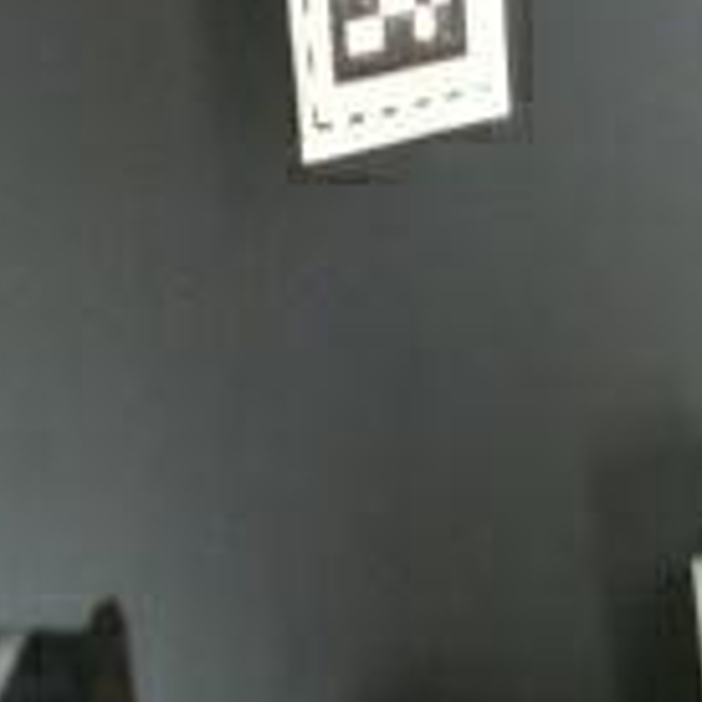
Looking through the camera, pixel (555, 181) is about 5.8 inches away.
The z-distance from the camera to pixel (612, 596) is 6.4 inches.
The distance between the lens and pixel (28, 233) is 5.8 inches.
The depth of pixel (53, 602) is 6.3 inches.
